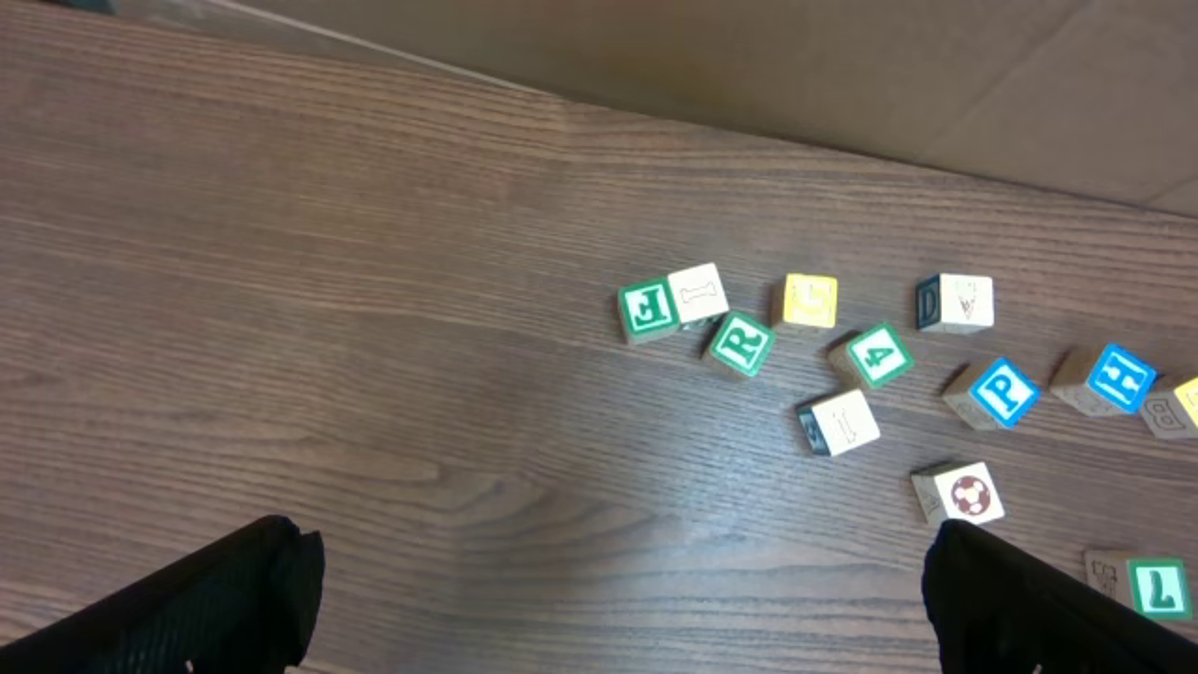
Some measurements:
- the yellow cube at (805, 293) width (centimetres): 4
